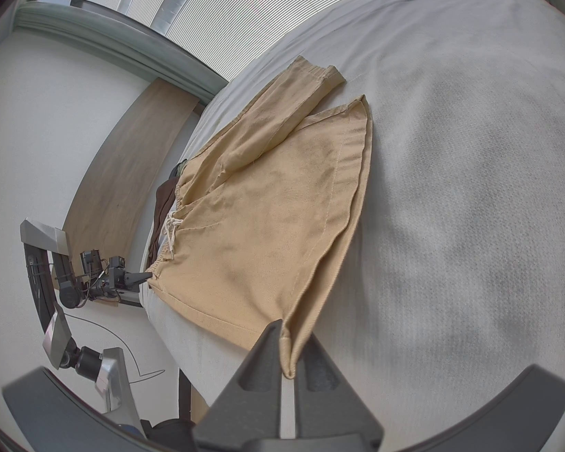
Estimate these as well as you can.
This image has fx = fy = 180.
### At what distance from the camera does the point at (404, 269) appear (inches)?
Its depth is about 3.9 in.

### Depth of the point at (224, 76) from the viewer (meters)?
Maybe 1.063 m.

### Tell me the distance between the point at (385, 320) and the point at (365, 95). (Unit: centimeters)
22.6 cm

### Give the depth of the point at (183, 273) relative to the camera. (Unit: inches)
Its depth is about 11.0 in.

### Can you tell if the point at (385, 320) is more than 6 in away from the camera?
nope

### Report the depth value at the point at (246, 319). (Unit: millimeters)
The camera is 150 mm from the point at (246, 319).

